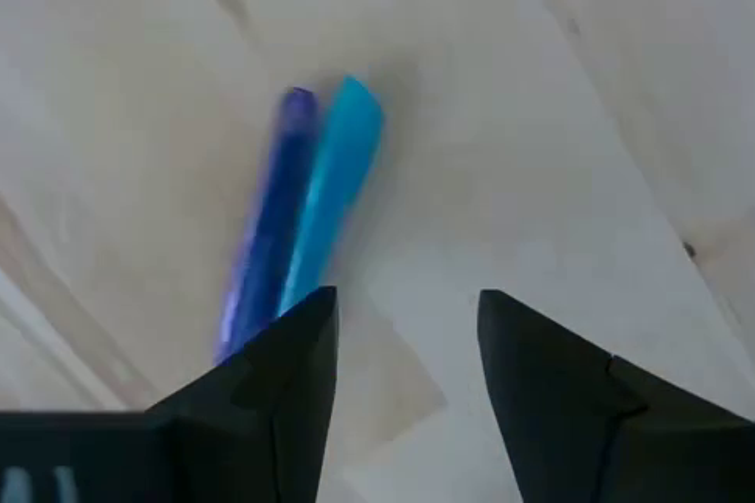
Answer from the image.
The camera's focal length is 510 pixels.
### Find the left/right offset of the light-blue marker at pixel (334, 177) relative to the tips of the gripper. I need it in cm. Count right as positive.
-2.1

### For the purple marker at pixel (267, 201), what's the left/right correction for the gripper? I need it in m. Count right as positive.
-0.041

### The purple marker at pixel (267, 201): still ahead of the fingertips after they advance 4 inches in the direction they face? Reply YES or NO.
NO.

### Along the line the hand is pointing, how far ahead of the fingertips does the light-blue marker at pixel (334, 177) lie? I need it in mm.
44

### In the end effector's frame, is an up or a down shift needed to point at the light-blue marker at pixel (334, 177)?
up

